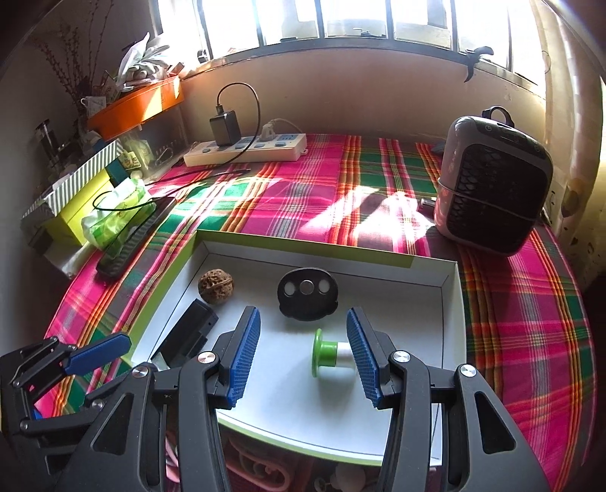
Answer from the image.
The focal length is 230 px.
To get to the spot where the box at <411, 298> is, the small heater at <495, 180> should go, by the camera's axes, 7.4 cm left, 10.0 cm down and 3.7 cm forward.
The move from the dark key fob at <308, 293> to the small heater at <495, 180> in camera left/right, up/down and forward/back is 16.1 cm right, 9.2 cm up and 3.1 cm back.
